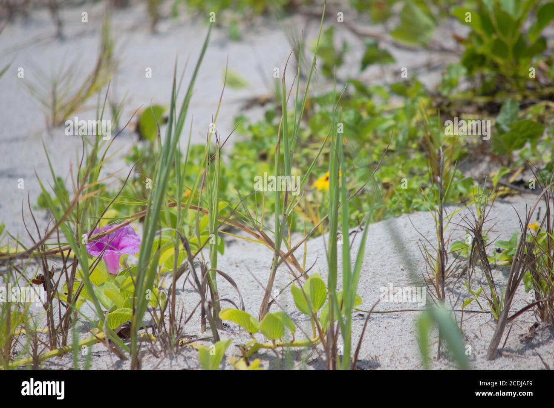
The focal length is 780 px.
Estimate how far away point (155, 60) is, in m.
2.032
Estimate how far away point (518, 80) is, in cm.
152.4
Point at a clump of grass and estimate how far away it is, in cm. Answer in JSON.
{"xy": [67, 86], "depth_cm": 168.5}
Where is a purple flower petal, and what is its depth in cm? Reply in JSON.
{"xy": [114, 245], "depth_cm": 97.9}
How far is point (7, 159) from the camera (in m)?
1.489
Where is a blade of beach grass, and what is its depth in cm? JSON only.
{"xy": [155, 208], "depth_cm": 78.0}
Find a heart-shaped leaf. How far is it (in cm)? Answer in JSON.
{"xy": [240, 319], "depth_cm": 87.2}
